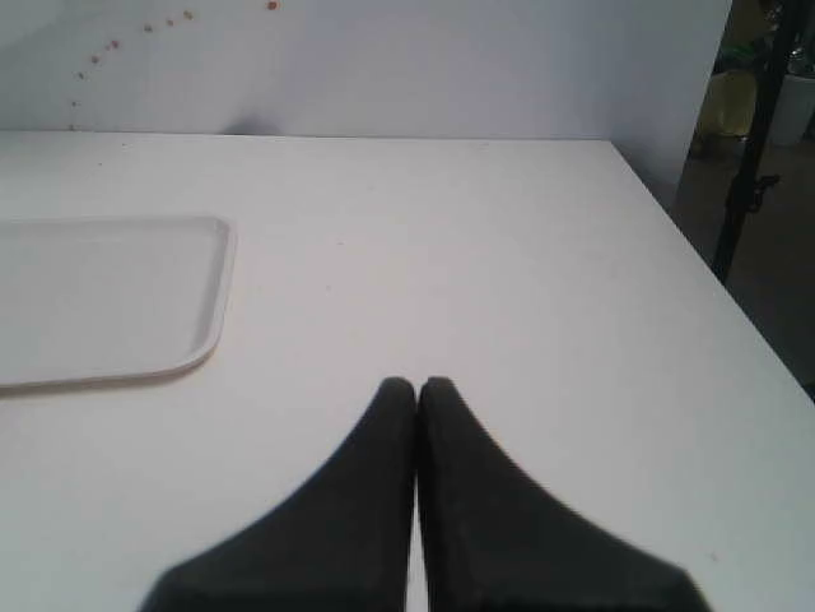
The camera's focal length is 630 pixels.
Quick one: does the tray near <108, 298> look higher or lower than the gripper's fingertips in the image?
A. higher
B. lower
A. higher
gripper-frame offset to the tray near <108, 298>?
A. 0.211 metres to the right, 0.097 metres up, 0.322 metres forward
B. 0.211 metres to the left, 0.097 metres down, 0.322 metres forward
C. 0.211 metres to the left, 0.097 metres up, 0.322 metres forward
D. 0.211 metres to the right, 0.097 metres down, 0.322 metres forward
B. 0.211 metres to the left, 0.097 metres down, 0.322 metres forward
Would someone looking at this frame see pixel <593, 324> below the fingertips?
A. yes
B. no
B. no
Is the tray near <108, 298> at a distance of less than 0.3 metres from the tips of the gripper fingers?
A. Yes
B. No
B. No
